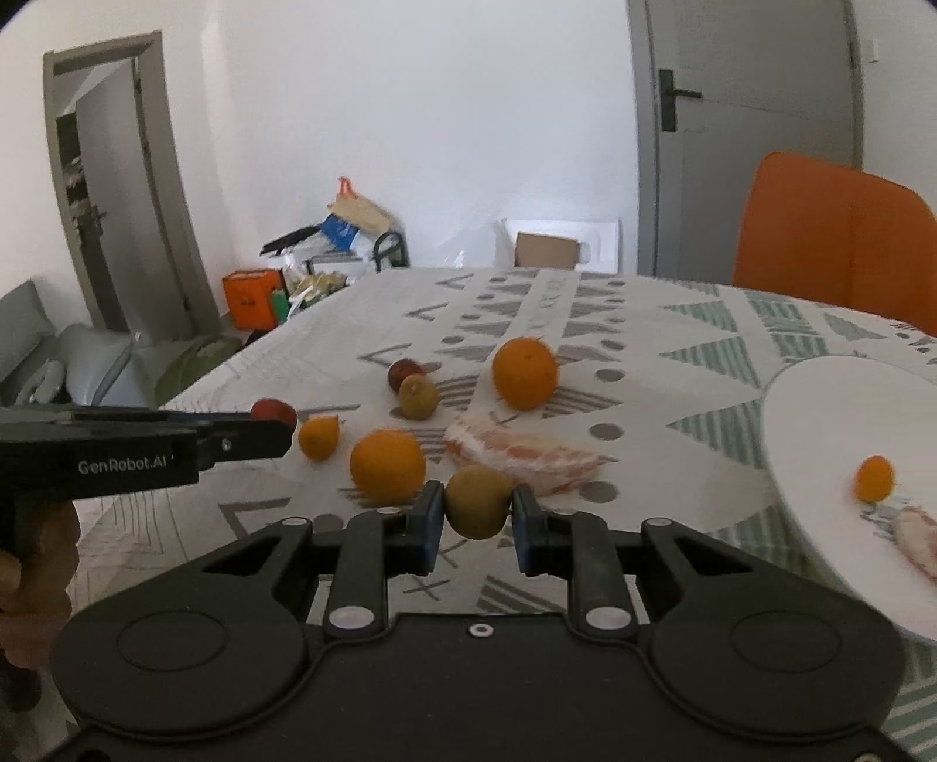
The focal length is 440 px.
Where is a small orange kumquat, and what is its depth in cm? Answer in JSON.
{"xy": [318, 437], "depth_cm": 24.3}
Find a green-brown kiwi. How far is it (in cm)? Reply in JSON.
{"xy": [479, 500], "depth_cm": 12.4}
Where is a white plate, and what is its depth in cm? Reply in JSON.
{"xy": [820, 422], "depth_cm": 19.5}
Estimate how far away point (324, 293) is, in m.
1.783
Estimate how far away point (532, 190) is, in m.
1.571
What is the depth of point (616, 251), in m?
1.554
